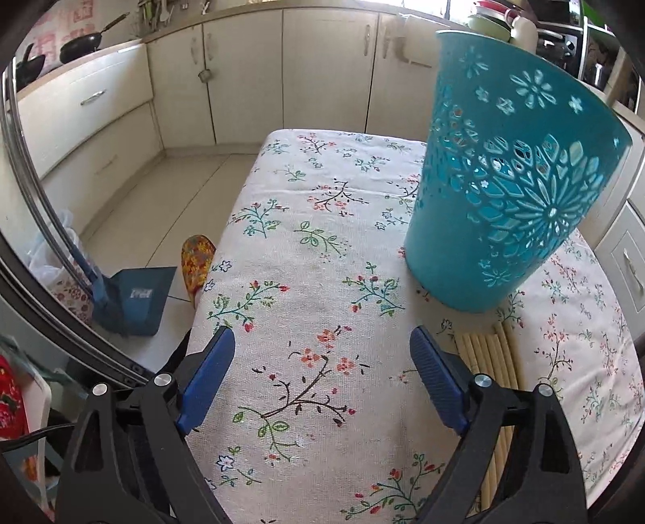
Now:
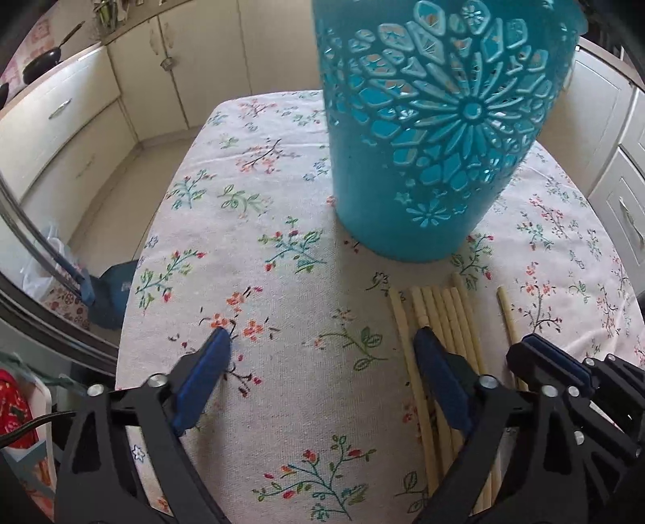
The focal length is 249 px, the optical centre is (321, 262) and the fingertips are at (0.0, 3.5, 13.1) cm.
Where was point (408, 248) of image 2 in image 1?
[471, 301]
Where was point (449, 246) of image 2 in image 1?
[496, 300]
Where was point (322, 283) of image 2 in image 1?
[402, 326]
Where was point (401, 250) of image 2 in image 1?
[463, 302]
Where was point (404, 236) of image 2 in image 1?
[469, 292]
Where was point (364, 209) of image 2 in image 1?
[447, 268]
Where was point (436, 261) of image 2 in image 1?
[485, 312]
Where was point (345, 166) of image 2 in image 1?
[435, 229]
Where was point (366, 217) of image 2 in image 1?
[446, 273]
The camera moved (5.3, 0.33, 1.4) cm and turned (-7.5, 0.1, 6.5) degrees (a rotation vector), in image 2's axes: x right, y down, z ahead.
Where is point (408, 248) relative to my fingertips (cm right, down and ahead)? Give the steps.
Match in image 1: (471, 301)
Lens distortion: too large to triangulate
Depth by eye: about 12.9 cm
Right of the camera: about 4.8 cm
Down from the camera: about -0.7 cm
From the fingertips = (right, down, depth) - fingertips = (4.8, -0.7, 12.9) - (0.0, 3.5, 13.1) = (4.8, -4.2, -0.2) cm
Would the fingertips close on that exact spot? no
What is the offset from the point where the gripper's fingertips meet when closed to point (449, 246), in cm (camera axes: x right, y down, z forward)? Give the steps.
Match in image 1: (496, 300)
Lens distortion: too large to triangulate
Depth by eye: about 12.9 cm
Right of the camera: about 7.4 cm
Down from the camera: about -0.9 cm
From the fingertips = (right, down, depth) - fingertips = (7.4, -0.9, 12.9) - (0.0, 3.5, 13.1) = (7.4, -4.4, -0.2) cm
Would the fingertips close on that exact spot? no
